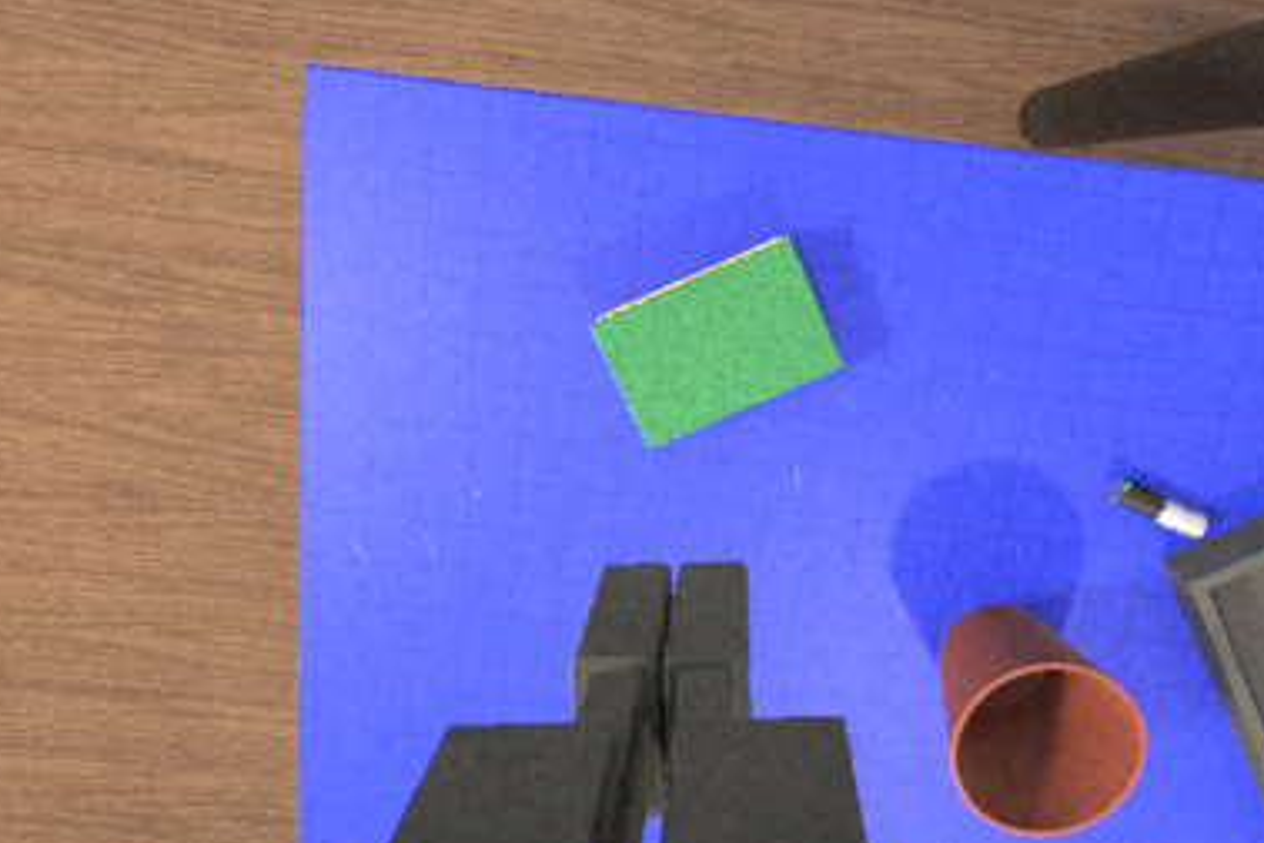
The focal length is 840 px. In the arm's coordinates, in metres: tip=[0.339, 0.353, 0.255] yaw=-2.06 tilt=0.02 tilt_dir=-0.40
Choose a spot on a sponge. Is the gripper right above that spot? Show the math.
Sponge: pixel (717, 342)
Where the gripper would land: (721, 317)
Error right in the picture ≈ -0.003 m
Error up in the picture ≈ -0.012 m
Picture right, in the arm's axes = (cos(yaw), sin(yaw)) = (cos(-2.06), sin(-2.06)) = (-0.470, -0.883)
Picture up, in the arm's axes = (-sin(yaw), cos(yaw)) = (0.883, -0.470)
Move = error right × picture right + error up × picture up = -0.003 × (-0.470, -0.883) + (-0.012) × (0.883, -0.470) = (-0.009, 0.008) m
Target = tip + move = (0.339, 0.353) + (-0.009, 0.008) = (0.330, 0.361) m
Distance to move = √((-0.009)² + 0.008²) = 0.012 m
Lined up (within 0.02 m)? 0.012 < 0.02, so yes
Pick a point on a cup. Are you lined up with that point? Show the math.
Cup: pixel (1034, 724)
Where the gripper would land: (721, 317)
Error right in the picture ≈ 0.161 m
Error up in the picture ≈ -0.225 m
Picture right, in the arm's axes = (cos(yaw), sin(yaw)) = (cos(-2.06), sin(-2.06)) = (-0.470, -0.883)
Picture up, in the arm's axes = (-sin(yaw), cos(yaw)) = (0.883, -0.470)
Move = error right × picture right + error up × picture up = 0.161 × (-0.470, -0.883) + (-0.225) × (0.883, -0.470) = (-0.274, -0.036) m
Target = tip + move = (0.339, 0.353) + (-0.274, -0.036) = (0.065, 0.317) m
Distance to move = √((-0.274)² + (-0.036)²) = 0.276 m
Lined up (within 0.02 m)? 0.276 ≥ 0.02, so no
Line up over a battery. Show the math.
Battery: pixel (1158, 506)
Where the gripper would land: (721, 317)
Error right in the picture ≈ 0.221 m
Error up in the picture ≈ -0.105 m
Picture right, in the arm's axes = (cos(yaw), sin(yaw)) = (cos(-2.06), sin(-2.06)) = (-0.470, -0.883)
Picture up, in the arm's axes = (-sin(yaw), cos(yaw)) = (0.883, -0.470)
Move = error right × picture right + error up × picture up = 0.221 × (-0.470, -0.883) + (-0.105) × (0.883, -0.470) = (-0.197, -0.146) m
Target = tip + move = (0.339, 0.353) + (-0.197, -0.146) = (0.142, 0.207) m
Distance to move = √((-0.197)² + (-0.146)²) = 0.245 m
Lined up before moving (within 0.02 m)? 0.245 ≥ 0.02, so no
